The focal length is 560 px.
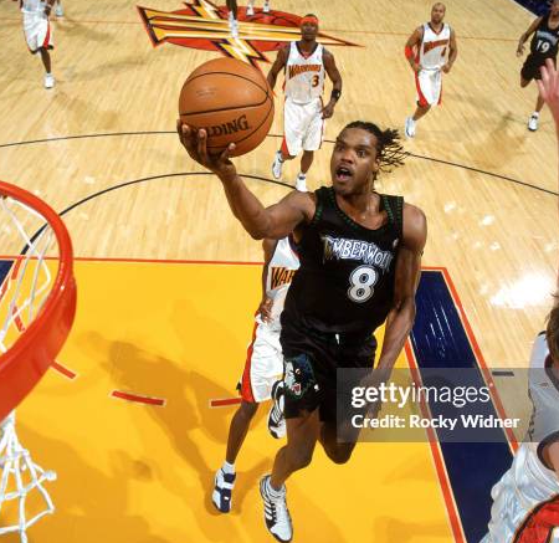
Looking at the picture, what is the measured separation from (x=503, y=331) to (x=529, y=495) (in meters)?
2.72

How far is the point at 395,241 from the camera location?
2538mm

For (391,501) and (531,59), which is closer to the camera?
(391,501)

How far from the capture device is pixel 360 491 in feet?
10.5

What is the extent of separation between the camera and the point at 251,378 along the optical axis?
2.88 metres

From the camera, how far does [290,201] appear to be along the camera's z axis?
240 cm

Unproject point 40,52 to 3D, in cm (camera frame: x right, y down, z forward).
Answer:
(-350, -319, 815)

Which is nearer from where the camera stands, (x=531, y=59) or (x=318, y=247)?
(x=318, y=247)

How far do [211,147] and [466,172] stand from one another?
207 inches

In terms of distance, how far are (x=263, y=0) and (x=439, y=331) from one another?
10347mm

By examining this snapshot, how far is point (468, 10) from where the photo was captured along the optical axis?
13253 mm

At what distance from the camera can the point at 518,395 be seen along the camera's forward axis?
3.97 metres

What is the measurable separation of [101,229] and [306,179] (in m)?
2.30

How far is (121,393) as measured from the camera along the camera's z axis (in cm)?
365

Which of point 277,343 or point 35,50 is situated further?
point 35,50

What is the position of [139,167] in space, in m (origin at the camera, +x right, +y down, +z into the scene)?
(-1.58, -1.18, 6.29)

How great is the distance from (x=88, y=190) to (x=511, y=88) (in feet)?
22.8

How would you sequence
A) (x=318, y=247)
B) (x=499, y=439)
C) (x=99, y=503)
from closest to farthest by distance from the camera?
(x=318, y=247) < (x=99, y=503) < (x=499, y=439)

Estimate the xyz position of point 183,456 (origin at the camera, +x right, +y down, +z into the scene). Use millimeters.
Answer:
(-581, 1116, 3332)

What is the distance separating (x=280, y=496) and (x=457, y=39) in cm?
1062

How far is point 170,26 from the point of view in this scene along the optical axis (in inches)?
414

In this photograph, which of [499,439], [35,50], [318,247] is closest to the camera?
[318,247]

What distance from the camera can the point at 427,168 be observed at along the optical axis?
670cm
